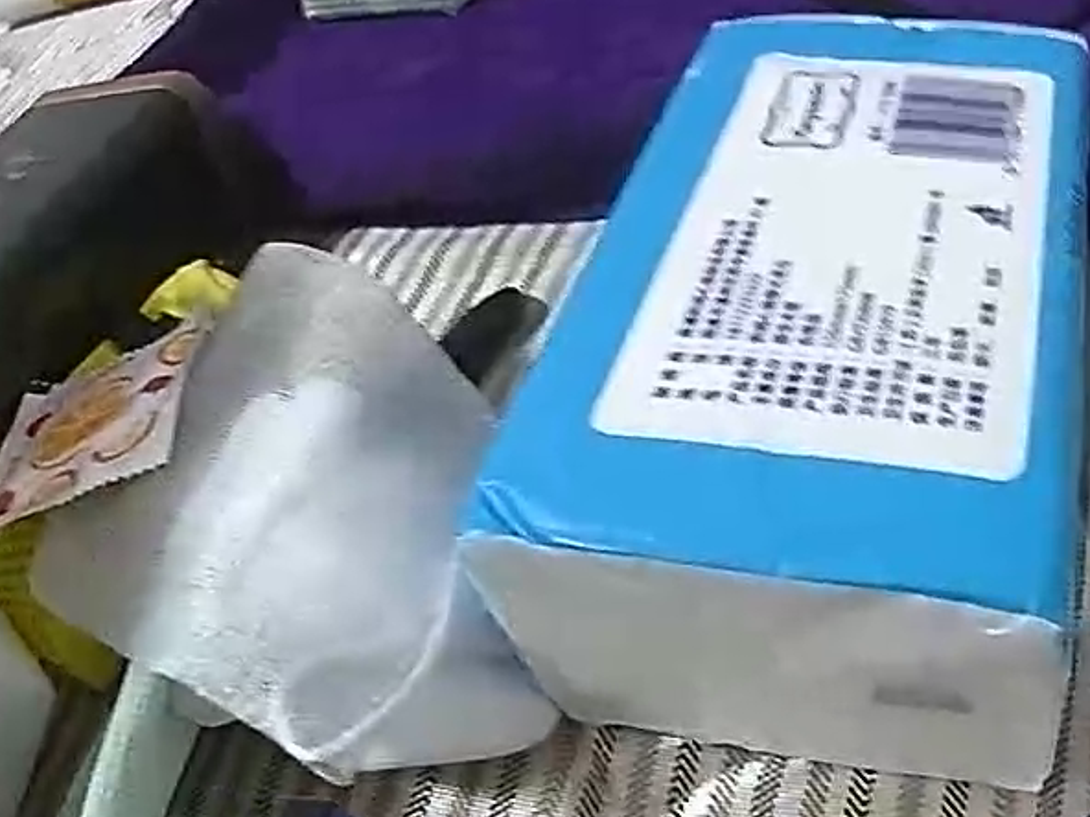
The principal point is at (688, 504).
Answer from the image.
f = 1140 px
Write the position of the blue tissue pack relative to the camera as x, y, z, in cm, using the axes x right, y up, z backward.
[0.9, 0.5, -15.7]
